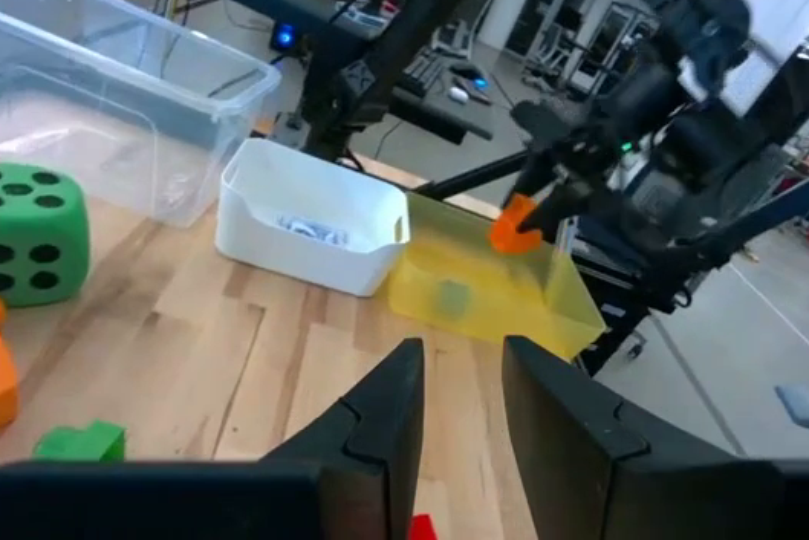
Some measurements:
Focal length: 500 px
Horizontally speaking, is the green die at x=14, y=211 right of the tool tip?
no
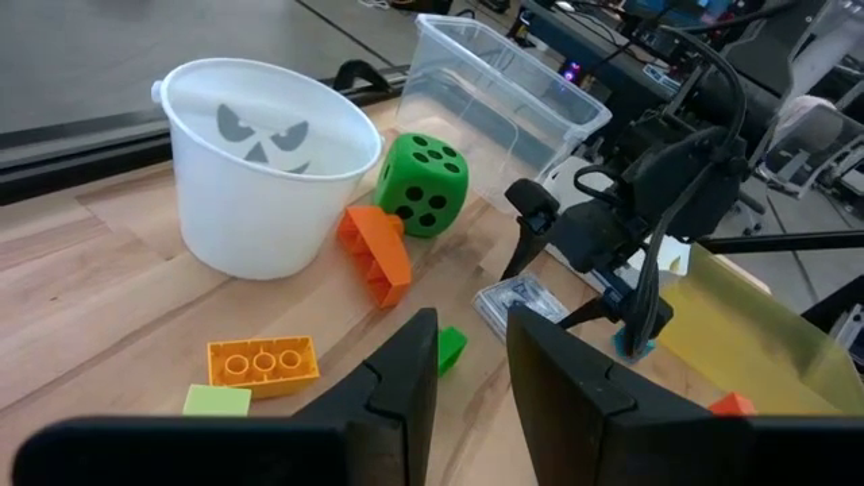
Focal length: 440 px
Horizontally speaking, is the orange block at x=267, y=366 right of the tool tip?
no
